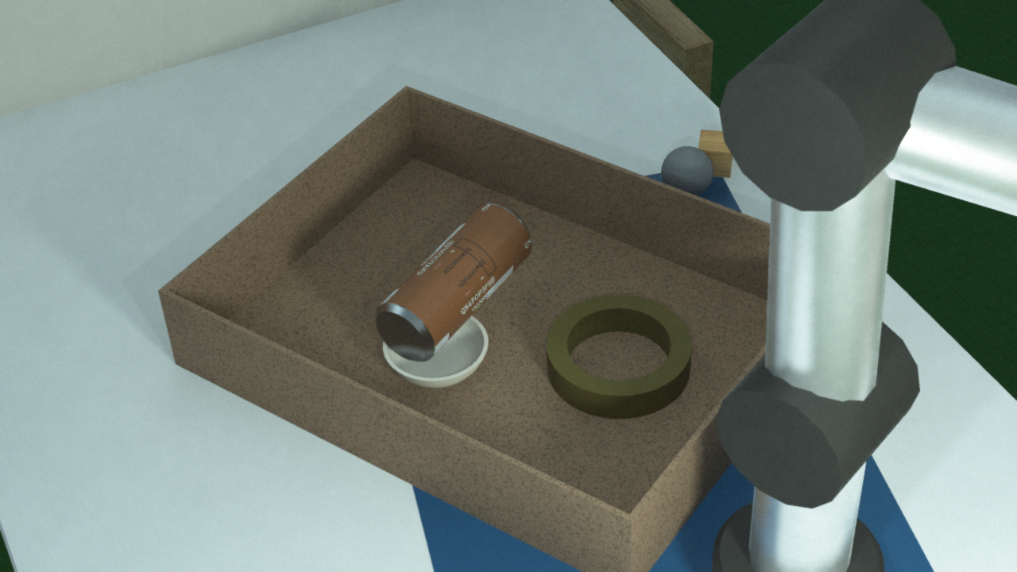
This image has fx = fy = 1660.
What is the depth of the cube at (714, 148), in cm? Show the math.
Actual span ≈ 4.2 cm
Edges: (707, 130), (725, 177)
Span in the image = √((725 − 707)² + (177 − 130)²) = 50 px
Depth = focal length × actual span ÷ span in the image = 1660 × 4.2 ÷ 50 = 139.4 cm
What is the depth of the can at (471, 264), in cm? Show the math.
Actual span ≈ 14.0 cm
Edges: (389, 347), (519, 217)
Span in the image = √((519 − 389)² + (347 − 217)²) = 184 px
Depth = focal length × actual span ÷ span in the image = 1660 × 14.0 ÷ 184 = 126.3 cm
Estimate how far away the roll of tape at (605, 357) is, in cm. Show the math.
Actual span ≈ 10.4 cm
Edges: (547, 357), (690, 357)
Span in the image = 690 − 547 = 143 px
Depth = focal length × actual span ÷ span in the image = 1660 × 10.4 ÷ 143 = 120.7 cm
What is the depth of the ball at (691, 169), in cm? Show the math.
Actual span ≈ 4.2 cm
Edges: (664, 159), (712, 177)
Span in the image = √((712 − 664)² + (177 − 159)²) = 51 px
Depth = focal length × actual span ÷ span in the image = 1660 × 4.2 ÷ 51 = 136.7 cm
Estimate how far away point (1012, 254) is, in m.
2.599
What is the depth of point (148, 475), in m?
1.171
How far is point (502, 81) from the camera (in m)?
1.513
